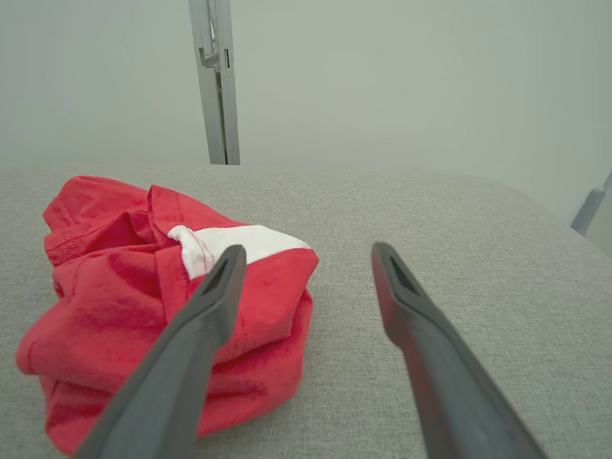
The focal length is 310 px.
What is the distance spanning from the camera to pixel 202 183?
403 millimetres

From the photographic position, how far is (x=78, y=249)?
0.20 m

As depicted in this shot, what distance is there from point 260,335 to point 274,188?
0.887 feet

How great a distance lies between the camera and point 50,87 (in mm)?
690

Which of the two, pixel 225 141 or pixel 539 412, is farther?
pixel 225 141

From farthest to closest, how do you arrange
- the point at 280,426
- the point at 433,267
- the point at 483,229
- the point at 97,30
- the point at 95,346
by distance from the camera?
the point at 97,30
the point at 483,229
the point at 433,267
the point at 280,426
the point at 95,346

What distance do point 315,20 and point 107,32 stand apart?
0.43 meters

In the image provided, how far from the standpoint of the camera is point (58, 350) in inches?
4.94

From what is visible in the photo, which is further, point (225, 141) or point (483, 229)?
point (225, 141)

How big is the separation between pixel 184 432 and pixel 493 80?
2.788 ft

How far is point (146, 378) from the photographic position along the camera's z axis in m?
0.06

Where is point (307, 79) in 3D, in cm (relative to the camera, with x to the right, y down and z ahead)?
(0.4, -33.0, 69.2)

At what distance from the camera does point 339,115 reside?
734mm

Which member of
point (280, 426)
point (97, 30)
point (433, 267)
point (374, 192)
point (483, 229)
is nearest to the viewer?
point (280, 426)

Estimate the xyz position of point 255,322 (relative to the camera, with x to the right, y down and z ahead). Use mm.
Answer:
(-24, 45, 154)

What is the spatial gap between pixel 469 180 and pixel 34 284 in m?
0.55

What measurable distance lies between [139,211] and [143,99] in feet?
2.06

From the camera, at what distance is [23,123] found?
734mm

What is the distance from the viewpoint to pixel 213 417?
147 mm

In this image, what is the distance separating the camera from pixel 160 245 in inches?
7.15

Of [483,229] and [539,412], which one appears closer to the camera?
[539,412]

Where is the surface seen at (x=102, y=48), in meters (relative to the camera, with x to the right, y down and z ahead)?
(-0.435, -0.390, 0.650)
